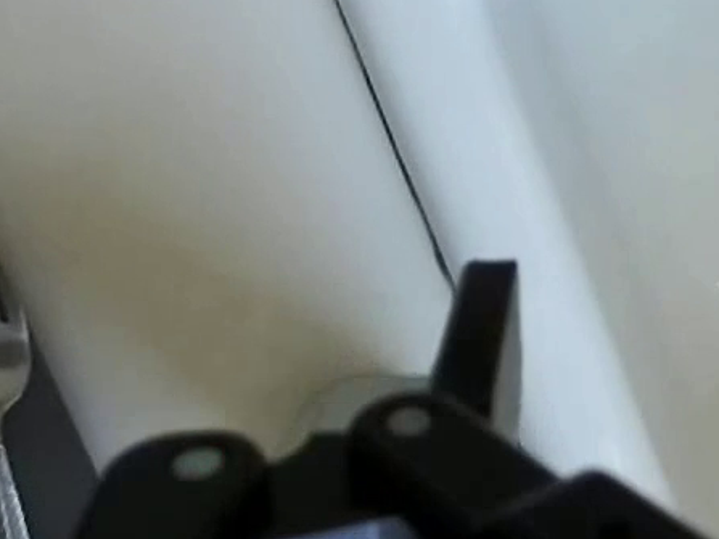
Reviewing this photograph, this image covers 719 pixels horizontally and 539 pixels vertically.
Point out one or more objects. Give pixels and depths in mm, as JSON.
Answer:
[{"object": "sink", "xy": [710, 63], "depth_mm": 517}]

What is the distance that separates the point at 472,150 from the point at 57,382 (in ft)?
0.536

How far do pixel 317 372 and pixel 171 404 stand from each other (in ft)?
0.168

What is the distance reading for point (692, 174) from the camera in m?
0.533

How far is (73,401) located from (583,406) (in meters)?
0.176

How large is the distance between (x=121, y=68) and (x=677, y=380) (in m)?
0.300

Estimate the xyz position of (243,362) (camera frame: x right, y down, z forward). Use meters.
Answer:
(-0.038, 0.032, 0.435)

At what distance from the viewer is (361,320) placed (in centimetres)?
42.7

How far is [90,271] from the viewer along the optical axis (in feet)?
1.406

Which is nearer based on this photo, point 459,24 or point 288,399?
point 459,24

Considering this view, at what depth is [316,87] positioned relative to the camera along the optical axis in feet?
1.327

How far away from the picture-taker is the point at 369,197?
1.358ft

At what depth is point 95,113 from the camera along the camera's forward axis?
0.413m

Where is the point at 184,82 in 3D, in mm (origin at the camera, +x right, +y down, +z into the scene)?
(-56, -62, 407)

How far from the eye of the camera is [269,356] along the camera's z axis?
433mm

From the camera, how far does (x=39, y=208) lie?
0.424 meters
